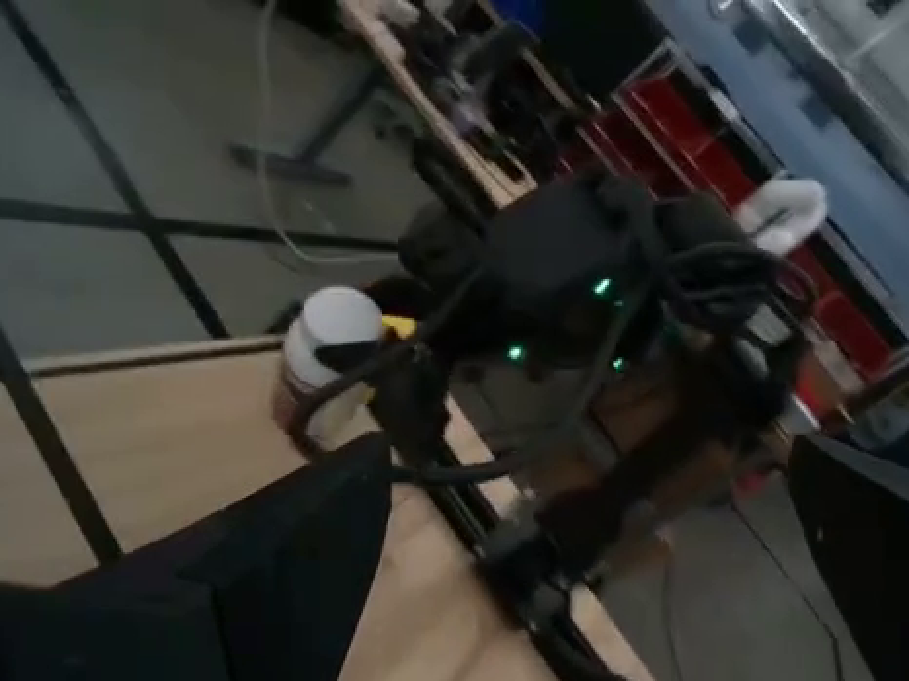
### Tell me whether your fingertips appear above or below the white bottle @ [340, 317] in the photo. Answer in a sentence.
In the photo, the fingertips are below the white bottle @ [340, 317].

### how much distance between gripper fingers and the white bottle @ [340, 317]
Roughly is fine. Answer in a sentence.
Distance from the claw tips to the white bottle @ [340, 317] is estimated at 34 cm.

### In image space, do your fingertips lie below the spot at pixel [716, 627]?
No.

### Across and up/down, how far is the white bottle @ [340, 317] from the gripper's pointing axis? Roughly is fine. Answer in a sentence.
Aligning the claw with the white bottle @ [340, 317] in the gripper's frame takes 14 cm left and 6 cm down.

